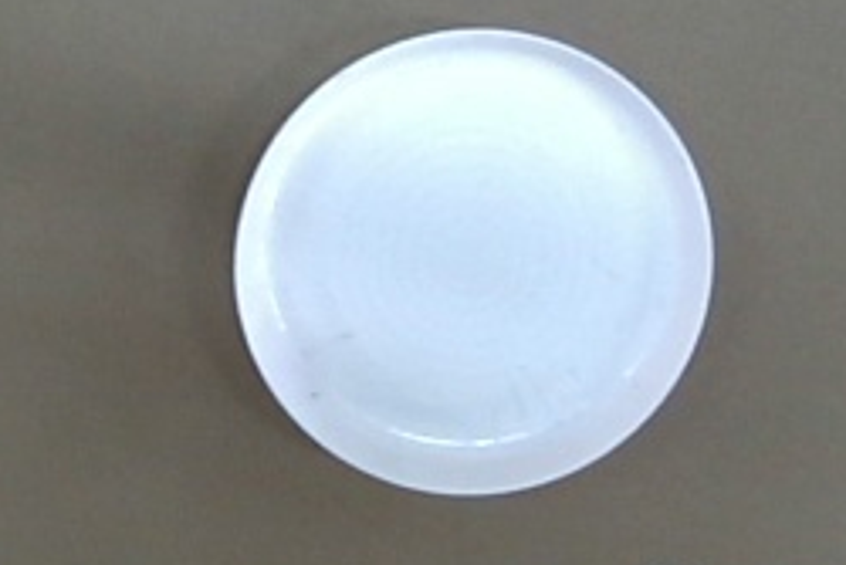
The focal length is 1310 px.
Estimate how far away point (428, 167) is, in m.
0.514
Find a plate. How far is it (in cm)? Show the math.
Pixel: (472, 231)
Edge pixels: (235, 262), (712, 262)
Size in the image = 712 - 235 = 477 px
Actual size ≈ 18.6 cm
Depth = focal length × actual size / size in the image = 1310 × 18.6 / 477 = 51.1 cm
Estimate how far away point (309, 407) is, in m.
0.516
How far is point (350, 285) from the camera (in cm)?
52.0
